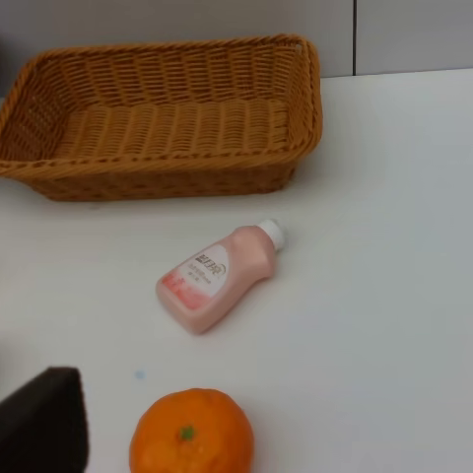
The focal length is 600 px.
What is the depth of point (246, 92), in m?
0.653
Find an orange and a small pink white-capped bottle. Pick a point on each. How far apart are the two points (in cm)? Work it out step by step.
Orange: pixel (195, 431), depth ≈ 34.8 cm
Small pink white-capped bottle: pixel (200, 291), depth ≈ 44.6 cm
Offset across the image ≈ 7.3 cm
Depth offset = 44.6 - 34.8 = 9.8 cm
Straight-line distance = √(offset across the image² + depth offset²) = √(7.3² + 9.8²) = 12.2 cm
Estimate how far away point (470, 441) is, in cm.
39.1
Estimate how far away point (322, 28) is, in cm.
63.8
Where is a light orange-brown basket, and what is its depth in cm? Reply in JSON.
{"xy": [204, 117], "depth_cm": 63.8}
